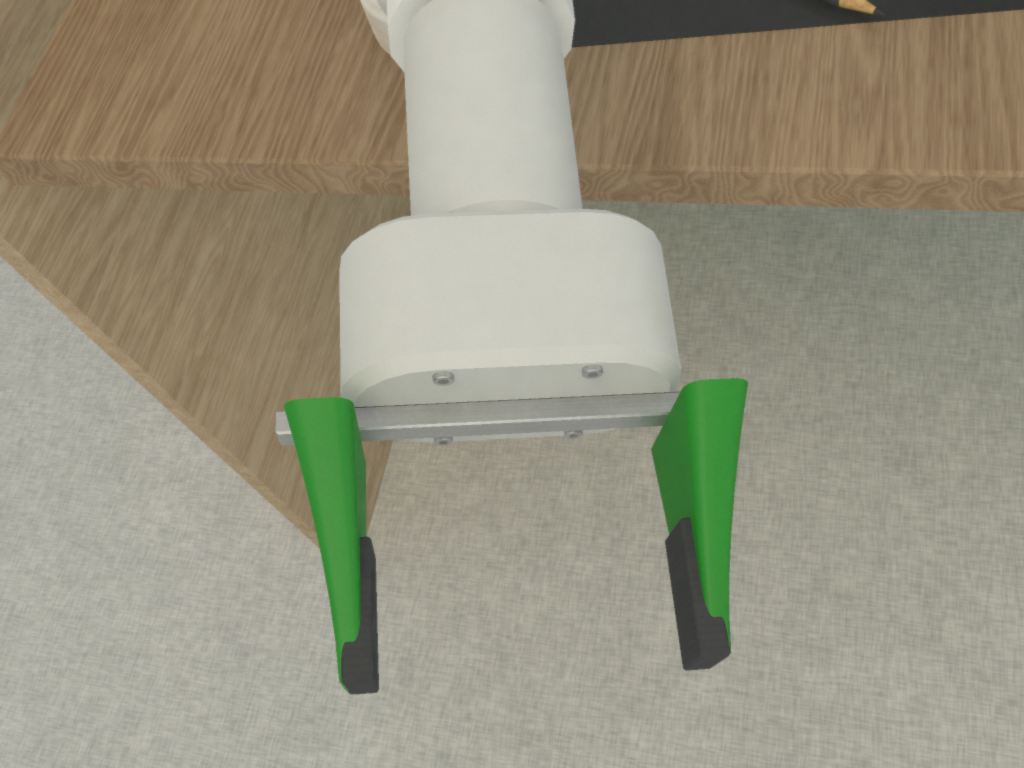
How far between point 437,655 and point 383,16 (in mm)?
839

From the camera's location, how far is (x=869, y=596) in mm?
1141

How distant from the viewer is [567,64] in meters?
0.556

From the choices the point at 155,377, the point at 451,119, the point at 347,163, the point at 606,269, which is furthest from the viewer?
the point at 155,377

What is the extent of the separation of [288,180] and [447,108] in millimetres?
340

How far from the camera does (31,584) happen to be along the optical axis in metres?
1.380

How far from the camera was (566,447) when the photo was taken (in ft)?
4.293

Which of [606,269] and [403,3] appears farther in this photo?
[403,3]

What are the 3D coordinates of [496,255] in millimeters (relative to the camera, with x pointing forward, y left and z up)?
(238, 4, 30)

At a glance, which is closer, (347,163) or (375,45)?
(347,163)

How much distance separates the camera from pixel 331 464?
221 millimetres

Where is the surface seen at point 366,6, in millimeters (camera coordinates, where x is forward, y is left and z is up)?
(563, 80, 207)

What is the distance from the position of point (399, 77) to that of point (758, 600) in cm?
79.8

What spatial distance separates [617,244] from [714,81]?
32.0cm

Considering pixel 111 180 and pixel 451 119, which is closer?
pixel 451 119

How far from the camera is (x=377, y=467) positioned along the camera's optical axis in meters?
1.324

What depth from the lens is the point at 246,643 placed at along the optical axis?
1272mm

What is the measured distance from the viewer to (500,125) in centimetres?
25.7

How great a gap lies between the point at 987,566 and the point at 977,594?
35mm

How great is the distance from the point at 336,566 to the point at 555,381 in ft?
0.214

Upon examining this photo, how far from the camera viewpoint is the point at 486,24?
0.270m

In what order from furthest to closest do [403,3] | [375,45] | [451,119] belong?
[375,45], [403,3], [451,119]

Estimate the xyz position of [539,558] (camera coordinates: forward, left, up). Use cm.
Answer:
(124.5, -3.3, -21.2)
